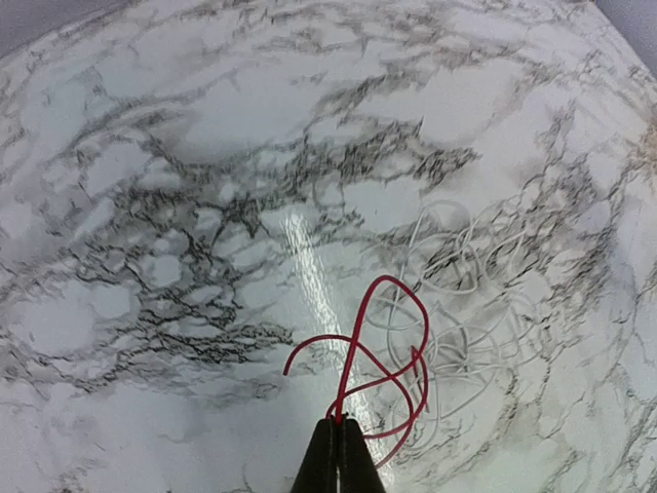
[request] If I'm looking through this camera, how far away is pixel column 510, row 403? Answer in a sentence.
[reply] Seen from the camera, pixel column 510, row 403 lies at a depth of 210 mm.
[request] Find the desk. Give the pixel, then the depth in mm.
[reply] column 155, row 154, 229 mm
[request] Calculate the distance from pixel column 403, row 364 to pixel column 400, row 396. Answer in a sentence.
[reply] distance from pixel column 403, row 364 to pixel column 400, row 396 is roughly 21 mm
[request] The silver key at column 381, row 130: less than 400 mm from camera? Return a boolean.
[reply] This photo doesn't show any silver key.
